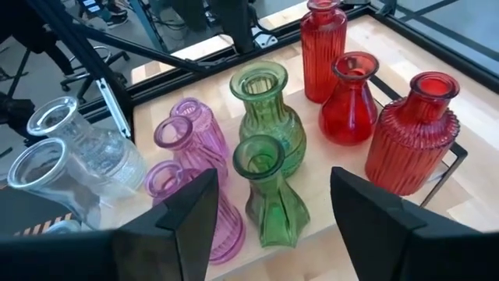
The gap from the gripper tips to the green vase is around 0.129 m.
